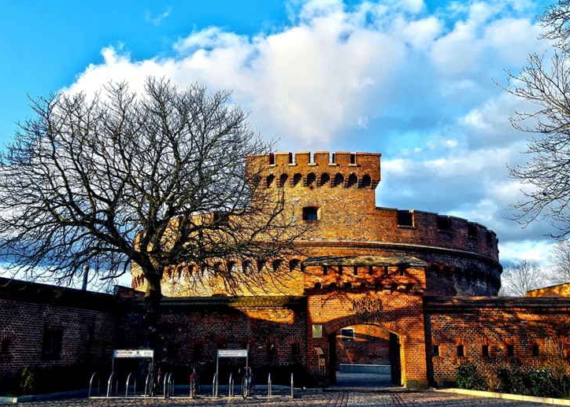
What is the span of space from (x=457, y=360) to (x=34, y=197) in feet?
47.0

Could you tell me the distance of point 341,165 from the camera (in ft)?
88.4

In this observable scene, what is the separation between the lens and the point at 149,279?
1571 centimetres

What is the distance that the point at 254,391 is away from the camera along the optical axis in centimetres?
1570

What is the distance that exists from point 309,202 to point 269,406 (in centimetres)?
1549

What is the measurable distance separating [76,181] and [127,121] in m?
2.54

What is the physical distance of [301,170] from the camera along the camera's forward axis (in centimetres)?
2696

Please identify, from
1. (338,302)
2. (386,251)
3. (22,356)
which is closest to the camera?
(22,356)

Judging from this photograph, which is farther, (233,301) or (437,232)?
(437,232)

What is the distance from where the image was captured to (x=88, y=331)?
1734cm

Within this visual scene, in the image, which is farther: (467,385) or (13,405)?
(467,385)

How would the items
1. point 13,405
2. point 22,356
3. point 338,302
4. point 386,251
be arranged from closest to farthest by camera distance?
point 13,405
point 22,356
point 338,302
point 386,251

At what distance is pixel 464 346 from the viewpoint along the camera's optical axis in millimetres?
16833

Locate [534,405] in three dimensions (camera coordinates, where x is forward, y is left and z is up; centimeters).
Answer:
(1268, -638, -516)

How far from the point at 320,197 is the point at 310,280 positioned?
9975 mm

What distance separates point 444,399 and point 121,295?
47.1 ft

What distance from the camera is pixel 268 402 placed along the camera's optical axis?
511 inches

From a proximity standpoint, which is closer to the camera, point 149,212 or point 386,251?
point 149,212

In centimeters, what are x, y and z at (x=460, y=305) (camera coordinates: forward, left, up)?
(1702, -600, -348)

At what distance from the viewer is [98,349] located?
17771 mm

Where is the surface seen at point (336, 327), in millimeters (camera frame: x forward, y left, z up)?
(16959, -1760, -4216)

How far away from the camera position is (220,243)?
15801mm

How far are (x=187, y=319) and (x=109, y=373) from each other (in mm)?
3343
